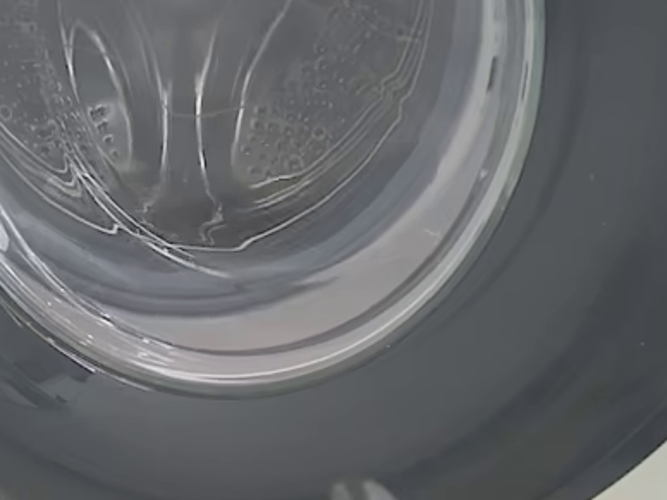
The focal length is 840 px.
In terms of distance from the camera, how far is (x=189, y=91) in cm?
52.1

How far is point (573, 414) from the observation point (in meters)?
0.347

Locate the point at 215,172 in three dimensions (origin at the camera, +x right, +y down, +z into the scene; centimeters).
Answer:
(-7.2, -4.7, 53.4)

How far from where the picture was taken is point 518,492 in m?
0.357

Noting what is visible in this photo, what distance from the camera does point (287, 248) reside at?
1.755ft

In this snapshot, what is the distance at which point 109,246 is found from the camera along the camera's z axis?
0.513 m

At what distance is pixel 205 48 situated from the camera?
0.512m

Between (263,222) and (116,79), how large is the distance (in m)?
0.123

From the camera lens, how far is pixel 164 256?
52.3 cm

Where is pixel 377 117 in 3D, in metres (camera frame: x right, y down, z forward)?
(0.023, -0.073, 0.516)

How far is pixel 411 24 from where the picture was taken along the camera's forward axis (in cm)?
49.4

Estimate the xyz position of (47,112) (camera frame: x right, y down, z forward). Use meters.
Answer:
(-0.168, -0.083, 0.500)

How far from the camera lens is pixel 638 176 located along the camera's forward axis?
329mm
